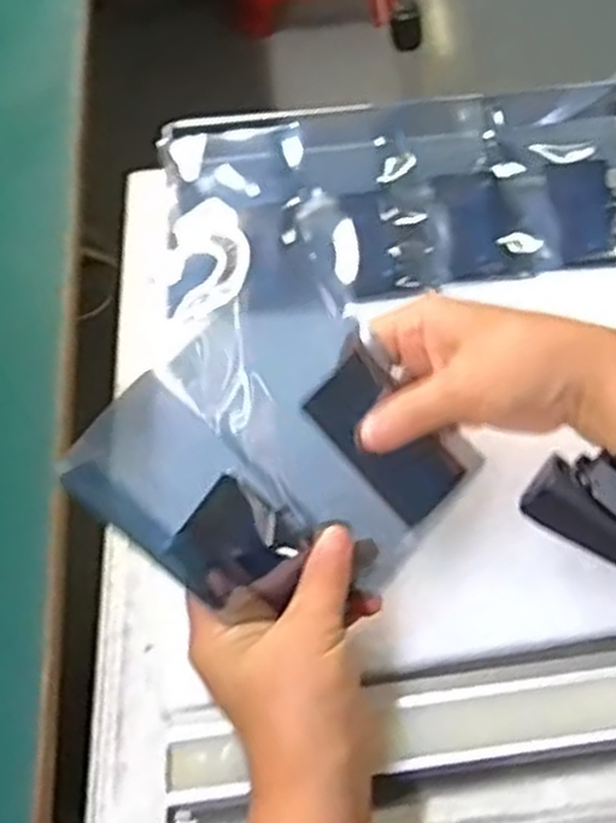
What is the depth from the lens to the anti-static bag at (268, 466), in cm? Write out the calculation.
Edges: (146, 370), (382, 583)
Real size across the view ~ 14.8 cm
Size in the image = sqrt((382 - 146)**2 + (583 - 370)**2) = 318 px
Focal length ~ 910 px
Distance from the camera = focal length * real size / size in the image = 910 * 14.8 / 318 = 42.4 cm
